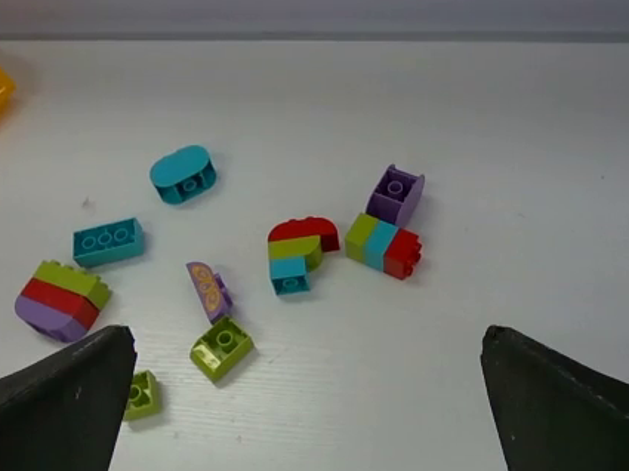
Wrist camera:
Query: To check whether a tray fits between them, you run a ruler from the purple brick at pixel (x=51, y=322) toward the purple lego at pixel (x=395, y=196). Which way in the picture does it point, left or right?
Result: right
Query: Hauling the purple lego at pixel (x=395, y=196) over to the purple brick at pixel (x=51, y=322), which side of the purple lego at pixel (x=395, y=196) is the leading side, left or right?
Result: left
